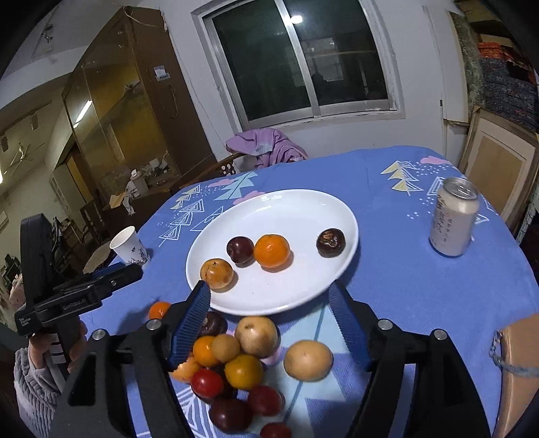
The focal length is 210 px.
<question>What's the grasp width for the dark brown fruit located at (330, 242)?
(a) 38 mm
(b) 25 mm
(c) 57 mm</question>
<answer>a</answer>
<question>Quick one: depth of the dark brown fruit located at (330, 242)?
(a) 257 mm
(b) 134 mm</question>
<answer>a</answer>
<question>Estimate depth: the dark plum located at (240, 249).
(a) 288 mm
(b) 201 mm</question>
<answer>a</answer>
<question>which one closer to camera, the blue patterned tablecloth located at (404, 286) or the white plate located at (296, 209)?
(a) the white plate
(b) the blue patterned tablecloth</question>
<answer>b</answer>
